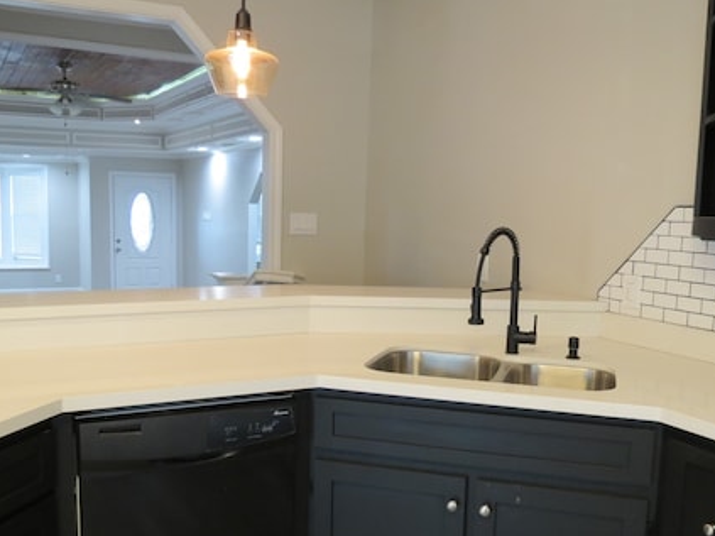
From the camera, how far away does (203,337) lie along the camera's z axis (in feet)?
8.24

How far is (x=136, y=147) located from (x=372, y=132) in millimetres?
7152

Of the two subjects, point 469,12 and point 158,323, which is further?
point 469,12

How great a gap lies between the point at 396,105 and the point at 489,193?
0.93m

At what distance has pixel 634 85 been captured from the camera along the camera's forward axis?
8.80 ft

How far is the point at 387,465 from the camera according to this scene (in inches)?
79.8

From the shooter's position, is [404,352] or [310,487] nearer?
[310,487]

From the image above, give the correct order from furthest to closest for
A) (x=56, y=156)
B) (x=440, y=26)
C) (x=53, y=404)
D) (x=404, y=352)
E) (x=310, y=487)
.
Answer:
1. (x=56, y=156)
2. (x=440, y=26)
3. (x=404, y=352)
4. (x=310, y=487)
5. (x=53, y=404)

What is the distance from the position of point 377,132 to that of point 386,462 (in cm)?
253

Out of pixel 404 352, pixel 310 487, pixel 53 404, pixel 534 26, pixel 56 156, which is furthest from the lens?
pixel 56 156

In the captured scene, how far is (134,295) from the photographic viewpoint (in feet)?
8.51

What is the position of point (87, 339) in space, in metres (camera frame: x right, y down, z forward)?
(-0.85, 0.23, 2.34)

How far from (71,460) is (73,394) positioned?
17cm

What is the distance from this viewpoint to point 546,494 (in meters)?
1.90

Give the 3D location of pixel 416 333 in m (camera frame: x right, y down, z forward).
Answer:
(0.22, 0.25, 2.74)

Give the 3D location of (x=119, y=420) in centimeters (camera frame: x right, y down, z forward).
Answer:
(-59, 38, 182)

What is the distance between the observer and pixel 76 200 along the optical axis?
12.8 m

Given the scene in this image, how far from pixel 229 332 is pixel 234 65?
0.90 m

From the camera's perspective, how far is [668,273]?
2536mm

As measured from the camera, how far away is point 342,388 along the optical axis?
2.03 metres

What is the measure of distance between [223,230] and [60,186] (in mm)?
3780

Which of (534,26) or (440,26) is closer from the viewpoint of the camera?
(534,26)

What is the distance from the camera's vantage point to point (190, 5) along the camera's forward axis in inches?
148
